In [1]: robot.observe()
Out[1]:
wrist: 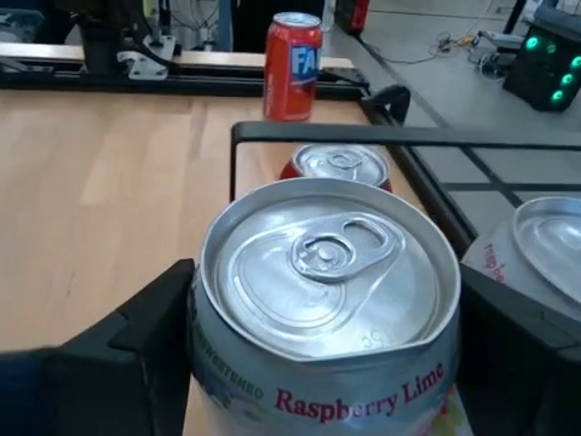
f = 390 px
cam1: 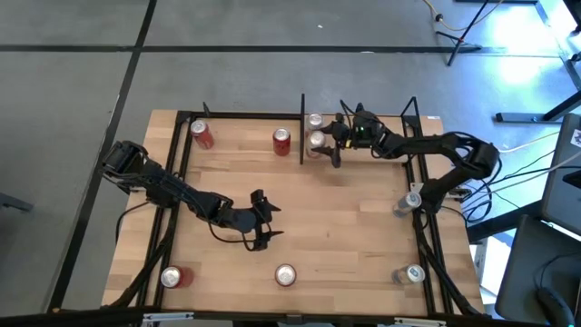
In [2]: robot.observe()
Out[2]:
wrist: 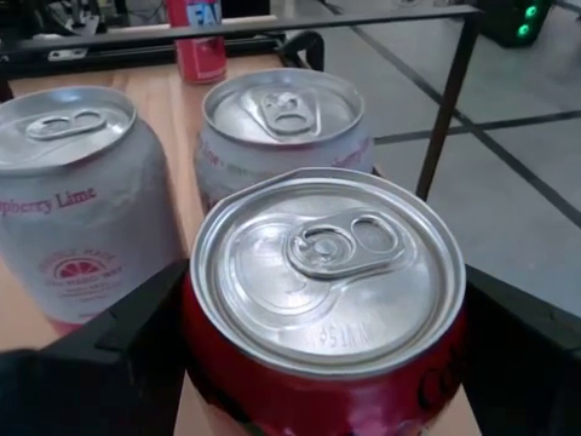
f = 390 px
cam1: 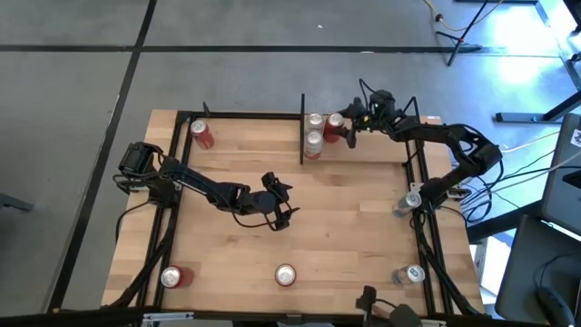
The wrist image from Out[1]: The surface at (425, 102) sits 277.0cm from the camera.
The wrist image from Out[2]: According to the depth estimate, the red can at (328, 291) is 8.0cm from the camera.
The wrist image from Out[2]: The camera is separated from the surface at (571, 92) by 236.0cm.
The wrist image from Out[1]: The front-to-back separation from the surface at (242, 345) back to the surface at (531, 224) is 4.7cm.
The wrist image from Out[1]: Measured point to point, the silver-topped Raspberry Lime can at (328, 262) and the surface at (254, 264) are 1.6cm apart.
